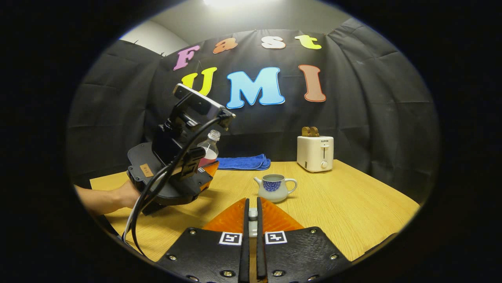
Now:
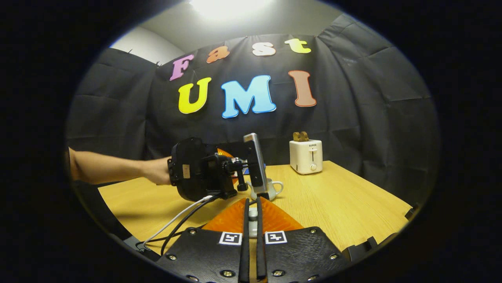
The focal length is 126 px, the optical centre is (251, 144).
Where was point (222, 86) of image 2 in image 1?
[228, 76]
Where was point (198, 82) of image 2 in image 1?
[203, 72]
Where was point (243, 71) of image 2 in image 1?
[251, 62]
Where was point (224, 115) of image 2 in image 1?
[229, 106]
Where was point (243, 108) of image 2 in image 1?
[249, 99]
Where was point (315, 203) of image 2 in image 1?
[331, 203]
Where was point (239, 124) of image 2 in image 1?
[244, 115]
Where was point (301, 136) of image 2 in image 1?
[311, 131]
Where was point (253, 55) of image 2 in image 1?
[262, 48]
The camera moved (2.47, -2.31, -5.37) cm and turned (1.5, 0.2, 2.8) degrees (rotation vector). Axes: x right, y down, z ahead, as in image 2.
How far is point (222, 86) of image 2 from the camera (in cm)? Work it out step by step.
Match in image 1: (228, 76)
Lens distortion: too large to triangulate
Depth by eye ≈ 77.2 cm
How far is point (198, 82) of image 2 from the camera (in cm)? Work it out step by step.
Match in image 1: (203, 72)
Lens distortion: too large to triangulate
Depth by eye ≈ 77.4 cm
